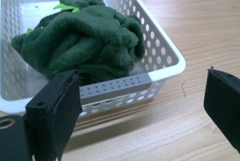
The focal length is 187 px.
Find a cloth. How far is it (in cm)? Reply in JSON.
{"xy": [83, 40], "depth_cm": 17.6}
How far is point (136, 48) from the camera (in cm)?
22.9
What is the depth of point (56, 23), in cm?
16.3
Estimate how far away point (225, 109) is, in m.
0.084
